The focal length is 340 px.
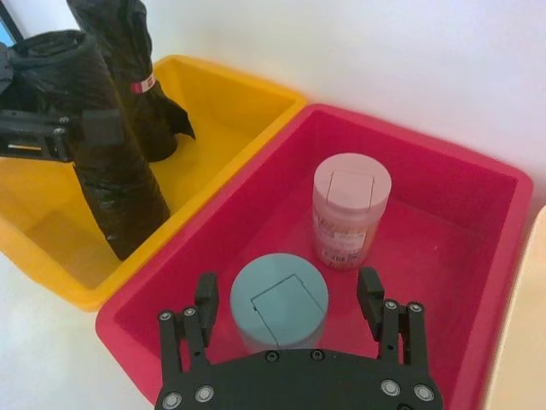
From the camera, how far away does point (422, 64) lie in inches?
9.47

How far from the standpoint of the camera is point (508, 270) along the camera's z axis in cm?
18.4

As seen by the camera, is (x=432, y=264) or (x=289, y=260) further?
(x=432, y=264)

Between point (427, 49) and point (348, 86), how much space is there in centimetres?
7.2

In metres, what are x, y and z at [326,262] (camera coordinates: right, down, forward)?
(0.040, 0.045, 0.261)

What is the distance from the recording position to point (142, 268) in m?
0.196

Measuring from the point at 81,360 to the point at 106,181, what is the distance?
0.418 feet

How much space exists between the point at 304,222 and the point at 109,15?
218 mm

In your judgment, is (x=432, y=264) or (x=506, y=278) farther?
(x=432, y=264)

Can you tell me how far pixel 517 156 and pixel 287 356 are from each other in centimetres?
23.2

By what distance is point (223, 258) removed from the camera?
0.838 ft

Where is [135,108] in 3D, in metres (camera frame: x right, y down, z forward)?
(-0.126, -0.088, 0.302)

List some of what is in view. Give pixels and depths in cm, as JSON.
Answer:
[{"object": "pink-lidded jar", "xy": [350, 209], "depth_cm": 20.5}]

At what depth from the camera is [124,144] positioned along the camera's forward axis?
9.04 inches

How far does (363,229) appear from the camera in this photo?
0.220 meters

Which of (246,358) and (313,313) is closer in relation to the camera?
(246,358)

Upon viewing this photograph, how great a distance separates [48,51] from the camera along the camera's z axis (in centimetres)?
18.4

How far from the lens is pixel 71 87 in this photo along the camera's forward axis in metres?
0.184
